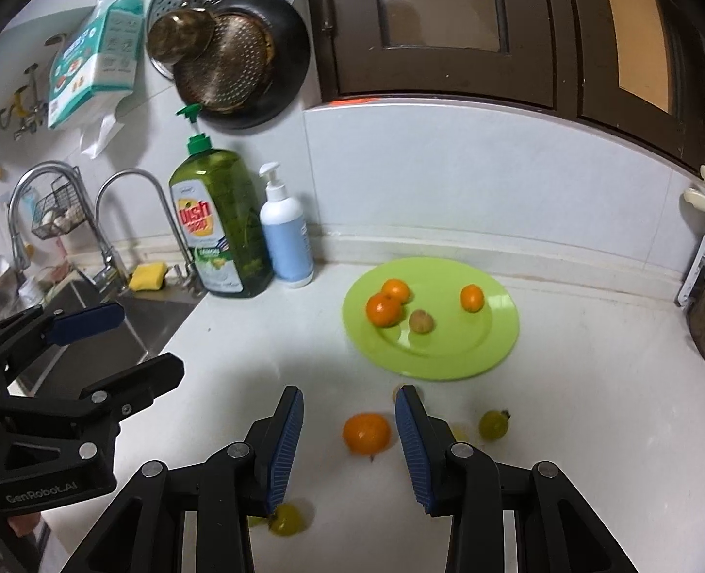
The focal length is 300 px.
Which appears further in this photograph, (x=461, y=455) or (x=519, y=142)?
(x=519, y=142)

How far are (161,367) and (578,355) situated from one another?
0.41 meters

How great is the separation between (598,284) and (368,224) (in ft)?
1.34

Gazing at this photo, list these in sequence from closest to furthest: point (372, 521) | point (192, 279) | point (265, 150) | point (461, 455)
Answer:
point (461, 455), point (372, 521), point (265, 150), point (192, 279)

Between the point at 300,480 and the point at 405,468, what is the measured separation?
9.3 centimetres

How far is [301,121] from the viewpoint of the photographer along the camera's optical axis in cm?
37.7

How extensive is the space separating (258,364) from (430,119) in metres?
0.38

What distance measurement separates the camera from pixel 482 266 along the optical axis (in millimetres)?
433

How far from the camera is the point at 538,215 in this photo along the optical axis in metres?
0.37

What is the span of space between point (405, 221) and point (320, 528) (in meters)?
0.40

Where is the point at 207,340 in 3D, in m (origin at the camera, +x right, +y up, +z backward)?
(-0.200, -0.071, -0.374)

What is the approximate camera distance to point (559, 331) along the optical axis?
32.5 centimetres

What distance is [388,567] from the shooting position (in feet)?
0.49

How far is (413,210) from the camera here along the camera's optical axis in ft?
1.40

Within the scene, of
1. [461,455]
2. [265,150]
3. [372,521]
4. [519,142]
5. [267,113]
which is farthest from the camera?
[265,150]

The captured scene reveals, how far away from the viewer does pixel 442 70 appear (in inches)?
13.43

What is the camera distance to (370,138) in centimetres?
37.5

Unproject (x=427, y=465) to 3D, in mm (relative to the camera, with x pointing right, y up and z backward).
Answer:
(21, -49, -71)

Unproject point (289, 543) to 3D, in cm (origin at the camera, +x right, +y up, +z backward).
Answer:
(-5.0, -20.4, -17.0)

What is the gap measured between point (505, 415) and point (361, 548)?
0.17 metres

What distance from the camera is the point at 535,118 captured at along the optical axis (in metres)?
0.29

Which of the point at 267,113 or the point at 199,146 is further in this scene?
the point at 267,113

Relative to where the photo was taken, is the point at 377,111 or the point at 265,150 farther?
the point at 265,150
